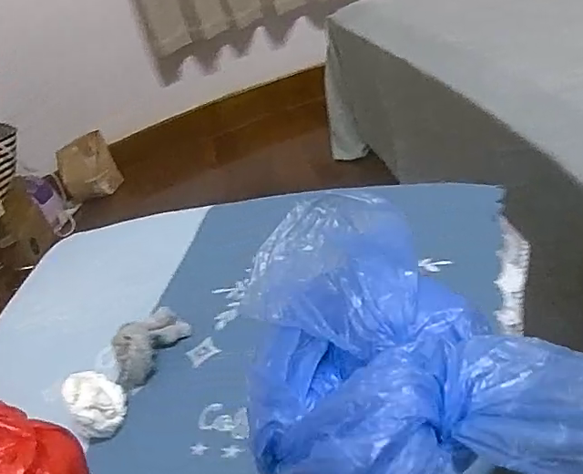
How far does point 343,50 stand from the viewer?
5.630 ft

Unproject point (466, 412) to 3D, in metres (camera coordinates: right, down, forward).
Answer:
(0.036, 0.035, 0.106)

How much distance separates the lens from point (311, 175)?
6.175ft

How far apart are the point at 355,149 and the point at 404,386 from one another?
177.3 cm

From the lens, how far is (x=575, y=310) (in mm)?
744

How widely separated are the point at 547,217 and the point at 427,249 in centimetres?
37.5

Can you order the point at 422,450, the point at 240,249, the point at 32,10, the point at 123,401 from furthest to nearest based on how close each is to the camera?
1. the point at 32,10
2. the point at 240,249
3. the point at 123,401
4. the point at 422,450

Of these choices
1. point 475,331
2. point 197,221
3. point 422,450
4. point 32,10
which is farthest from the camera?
point 32,10

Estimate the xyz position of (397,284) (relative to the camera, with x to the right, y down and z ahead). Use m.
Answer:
(0.026, 0.011, 0.133)

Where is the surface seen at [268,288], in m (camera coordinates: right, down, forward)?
(-0.006, 0.014, 0.152)

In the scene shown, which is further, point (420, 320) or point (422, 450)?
point (420, 320)

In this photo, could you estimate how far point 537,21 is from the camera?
1.187 m

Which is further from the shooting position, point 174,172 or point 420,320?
point 174,172

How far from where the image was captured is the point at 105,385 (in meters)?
0.432

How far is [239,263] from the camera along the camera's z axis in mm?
559

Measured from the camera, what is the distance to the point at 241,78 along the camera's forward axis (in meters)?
2.320

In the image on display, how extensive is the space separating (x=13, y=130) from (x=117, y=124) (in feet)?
1.897

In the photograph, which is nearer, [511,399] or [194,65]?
[511,399]

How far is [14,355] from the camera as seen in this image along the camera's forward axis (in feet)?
1.869

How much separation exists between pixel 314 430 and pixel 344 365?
0.020 meters

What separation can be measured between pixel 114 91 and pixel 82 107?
0.150 m

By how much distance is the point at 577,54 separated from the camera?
96.0 cm

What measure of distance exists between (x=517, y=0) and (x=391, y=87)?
47.7cm
